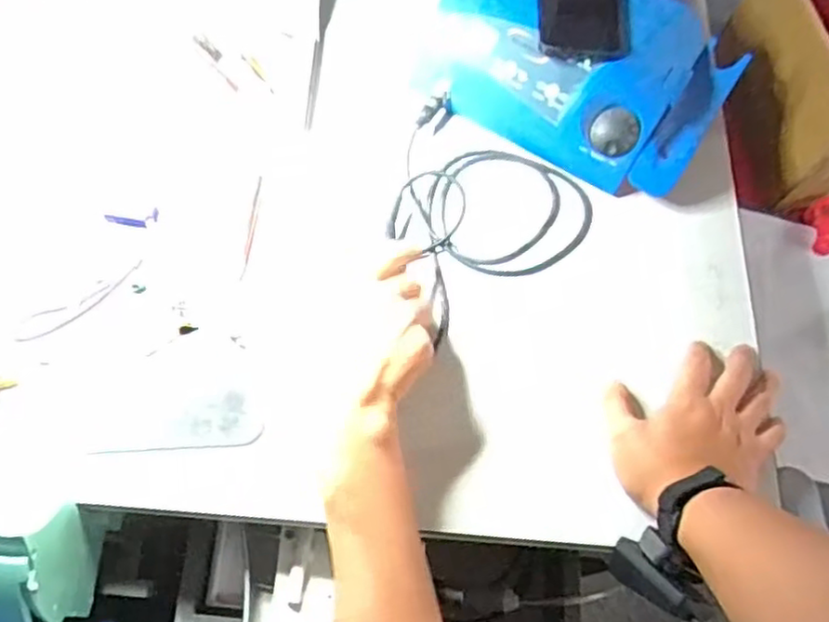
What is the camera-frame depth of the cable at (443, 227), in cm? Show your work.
Edge pixels: (434, 329), (593, 217)
Real span across the view ≈ 17.9 cm
Apparent span = √((593 - 434)² + (329 - 217)²) = 194 px
Focal length ≈ 680 px
Distance = focal length · real span / apparent span = 680 · 17.9 / 194 = 62.7 cm
